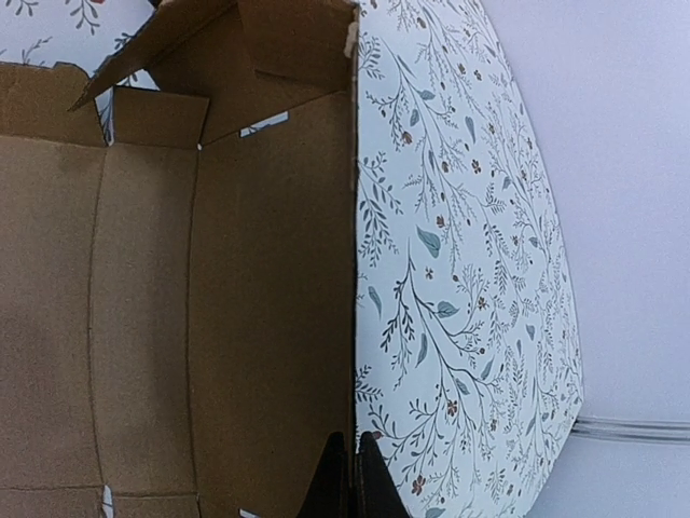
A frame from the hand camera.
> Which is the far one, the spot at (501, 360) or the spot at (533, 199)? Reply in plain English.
Given the spot at (501, 360) and the spot at (533, 199), the farther one from the lens is the spot at (533, 199).
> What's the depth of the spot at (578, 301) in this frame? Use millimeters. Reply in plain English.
The picture puts the spot at (578, 301) at a depth of 546 millimetres.
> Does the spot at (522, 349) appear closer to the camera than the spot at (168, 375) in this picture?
no
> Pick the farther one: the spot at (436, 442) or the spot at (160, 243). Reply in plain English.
Comparing the spot at (436, 442) with the spot at (160, 243), the object at greater depth is the spot at (436, 442).
